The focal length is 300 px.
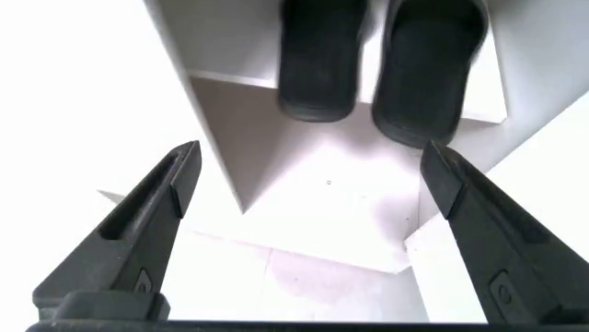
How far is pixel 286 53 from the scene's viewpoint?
0.958 feet

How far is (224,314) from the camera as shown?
18.89 inches

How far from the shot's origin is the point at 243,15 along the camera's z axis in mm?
319

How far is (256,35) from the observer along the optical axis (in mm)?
310

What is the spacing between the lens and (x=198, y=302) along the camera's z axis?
1.568ft

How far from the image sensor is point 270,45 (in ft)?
0.994

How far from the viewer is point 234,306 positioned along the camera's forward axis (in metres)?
0.469

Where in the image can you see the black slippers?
(317, 55)

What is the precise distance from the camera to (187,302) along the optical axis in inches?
18.97
